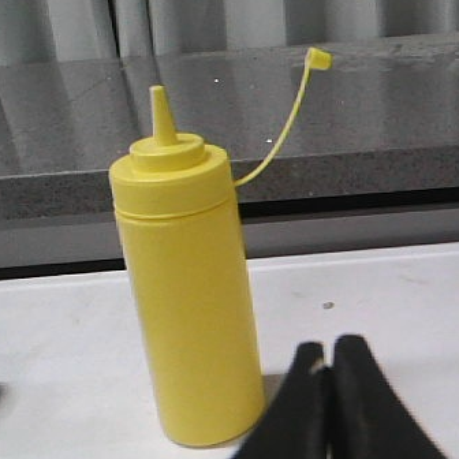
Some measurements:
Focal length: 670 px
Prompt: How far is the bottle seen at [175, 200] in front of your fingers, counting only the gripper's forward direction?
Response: 8.1 inches

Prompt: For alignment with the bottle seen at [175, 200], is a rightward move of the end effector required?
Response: No

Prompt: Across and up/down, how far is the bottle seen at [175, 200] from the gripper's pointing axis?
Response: Left: 3.1 inches, down: 1.6 inches

